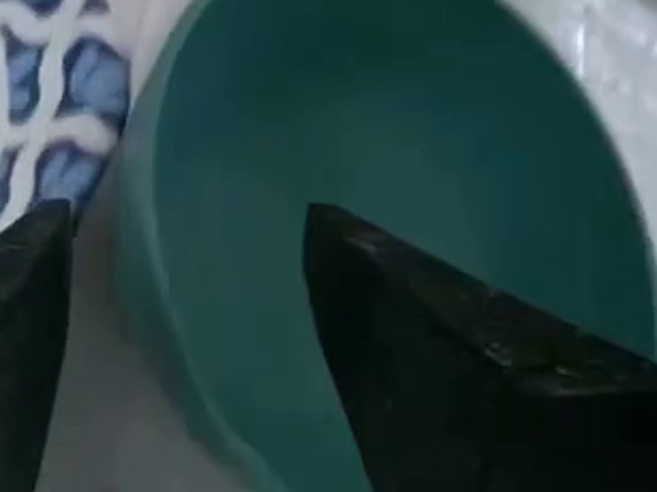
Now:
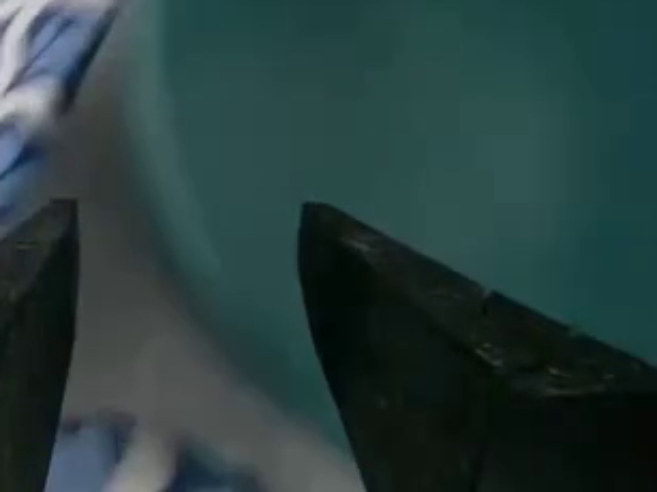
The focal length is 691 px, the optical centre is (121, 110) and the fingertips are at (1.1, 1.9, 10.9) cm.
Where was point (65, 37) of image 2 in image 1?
[70, 173]
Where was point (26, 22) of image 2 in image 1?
[35, 154]
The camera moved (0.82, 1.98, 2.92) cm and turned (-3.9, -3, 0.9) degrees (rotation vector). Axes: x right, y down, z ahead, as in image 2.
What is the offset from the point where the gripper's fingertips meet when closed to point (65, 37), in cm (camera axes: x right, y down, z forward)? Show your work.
Match in image 1: (70, 173)
Lens distortion: small
Corrected for the turn = (70, 173) rotated by (3.9, 3, -0.9) degrees = (107, 126)
Disparity in y = 126 - 37 = 89 px
Pixels from centre = 126 - 110 = 16 px
Depth = (focal length · move down - pixels from centre · move ahead) / disparity = (691 · 1.98 - 16 · 2.92) / 89 = (1368.18 - 46.72) / 89 = 1321.46 / 89 = 14.8 cm
Right of the camera = (x - centre x) · depth / focal length = (65 - 121) · 14.8 / 691 = -1.2 cm
Down from the camera = (y - centre y) · depth / focal length = (37 - 110) · 14.8 / 691 = -1.6 cm
Offset = (right, down, depth) - fingertips = (-1.2, -1.6, 14.8) - (1.1, 1.9, 10.9) = (-2.3, -3.5, 3.9) cm
Would the fingertips close on that exact spot? no
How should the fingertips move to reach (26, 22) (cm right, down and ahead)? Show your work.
Match in image 1: (35, 154)
Lens distortion: small
Corrected for the turn = (35, 154) rotated by (3.9, 3, -0.9) degrees = (72, 108)
Disparity in y = 108 - 22 = 86 px
Pixels from centre = 108 - 110 = -2 px
Depth = (focal length · move down - pixels from centre · move ahead) / disparity = (691 · 1.98 - (-2) · 2.92) / 86 = (1368.18 - (-5.84)) / 86 = 1374.02 / 86 = 16.0 cm
Right of the camera = (x - centre x) · depth / focal length = (26 - 121) · 16.0 / 691 = -2.2 cm
Down from the camera = (y - centre y) · depth / focal length = (22 - 110) · 16.0 / 691 = -2.0 cm
Offset = (right, down, depth) - fingertips = (-2.2, -2.0, 16.0) - (1.1, 1.9, 10.9) = (-3.3, -3.9, 5.1) cm
Would the fingertips close on that exact spot? no
